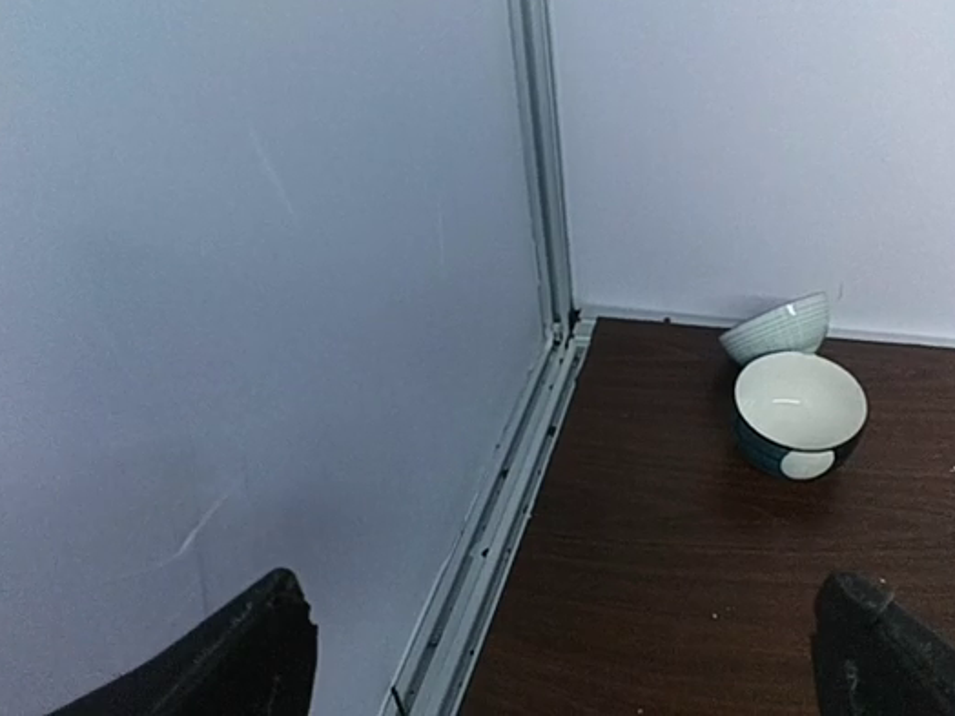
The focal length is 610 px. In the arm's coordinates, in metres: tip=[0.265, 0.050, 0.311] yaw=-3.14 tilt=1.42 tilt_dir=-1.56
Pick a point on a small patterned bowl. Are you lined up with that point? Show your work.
Small patterned bowl: pixel (802, 410)
Spot straight below the gripper: below the image
Gap right in the image ~ 0.181 m
Gap up in the image ~ 0.299 m
Image right, in the arm's axes = (cos(yaw), sin(yaw)) = (cos(-3.14), sin(-3.14)) = (-1.000, -0.002)
Image up, in the arm's axes = (-sin(yaw), cos(yaw)) = (0.002, -1.000)
Move = gap right * image right + gap up * image up = 0.181 * (-1.000, -0.002) + 0.299 * (0.002, -1.000) = (-0.180, -0.299) m
New position = tip + move = (0.265, 0.050) + (-0.180, -0.299) = (0.085, -0.249) m
Length of the move = sqrt((-0.180)**2 + (-0.299)**2) = 0.349 m
Lined up (within 0.02 m)? 0.349 >= 0.02, so no
